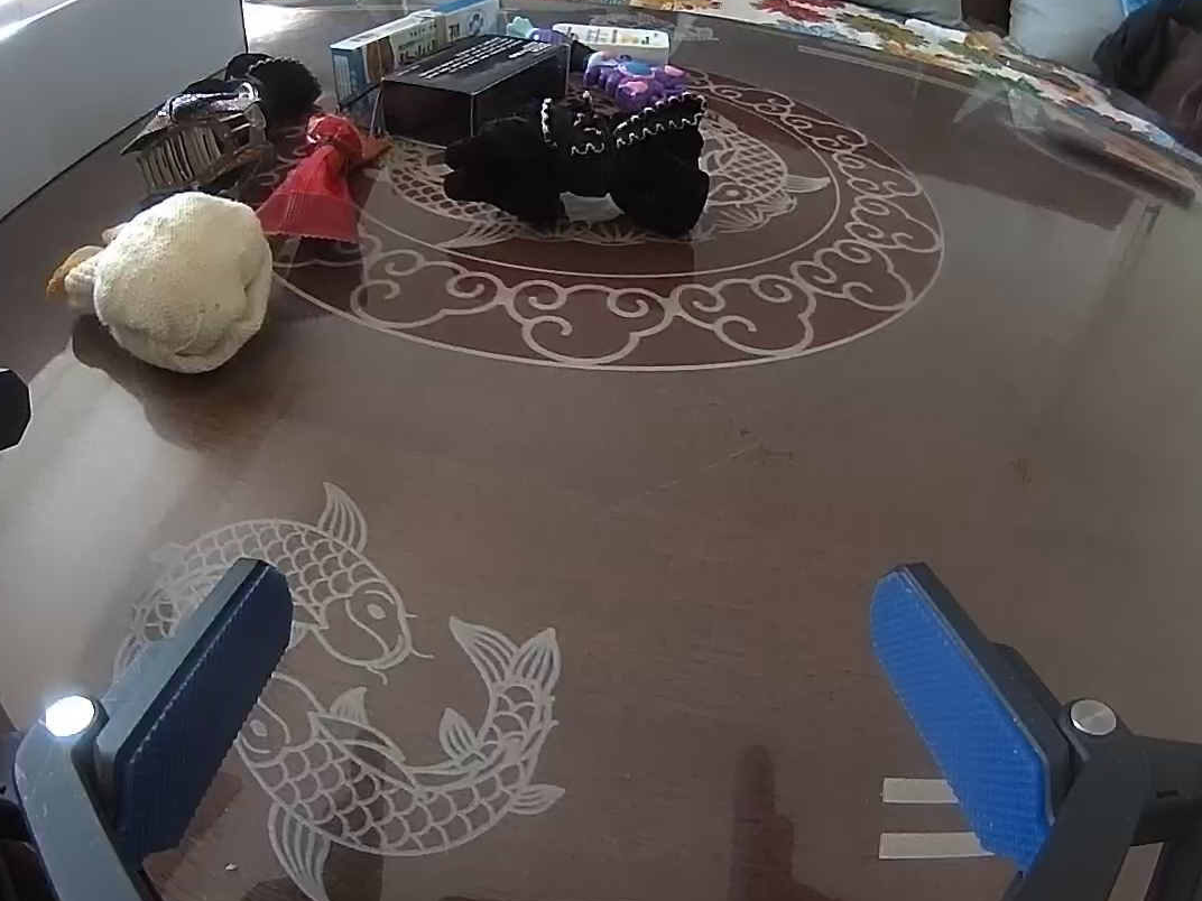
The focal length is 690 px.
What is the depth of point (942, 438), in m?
0.20
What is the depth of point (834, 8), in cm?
103.4
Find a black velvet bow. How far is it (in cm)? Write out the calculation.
Pixel: (643, 161)
Edge pixels: (447, 165), (699, 165)
Span in pixels = 699 − 447 = 252 px
Real span ≈ 10.0 cm
Distance from the camera = focal length × real span ÷ span in pixels = 690 × 10.0 ÷ 252 = 27.4 cm
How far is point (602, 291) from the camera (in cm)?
24.9
